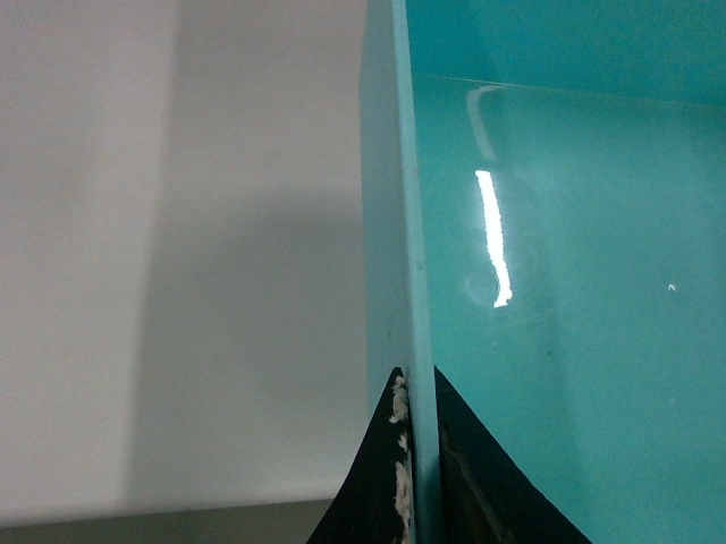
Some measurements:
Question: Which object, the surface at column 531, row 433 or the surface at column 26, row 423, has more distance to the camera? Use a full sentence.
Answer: From the camera's viewpoint, the farther of the surface at column 531, row 433 and the surface at column 26, row 423 is the surface at column 26, row 423.

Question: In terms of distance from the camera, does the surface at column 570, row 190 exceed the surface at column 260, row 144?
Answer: No

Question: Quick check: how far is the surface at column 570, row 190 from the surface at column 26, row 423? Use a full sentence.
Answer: From the surface at column 570, row 190 to the surface at column 26, row 423 it is 28.6 centimetres.

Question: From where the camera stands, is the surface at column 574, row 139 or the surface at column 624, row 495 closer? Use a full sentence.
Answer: Between the surface at column 574, row 139 and the surface at column 624, row 495, the one closer to the camera is the surface at column 624, row 495.

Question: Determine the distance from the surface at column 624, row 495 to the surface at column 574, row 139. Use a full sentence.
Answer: distance from the surface at column 624, row 495 to the surface at column 574, row 139 is roughly 16.4 centimetres

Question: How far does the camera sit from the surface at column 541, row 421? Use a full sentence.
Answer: The surface at column 541, row 421 has a depth from the camera of 18.5 centimetres.

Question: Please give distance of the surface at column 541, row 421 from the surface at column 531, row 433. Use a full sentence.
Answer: The distance of the surface at column 541, row 421 from the surface at column 531, row 433 is about 0.7 centimetres.

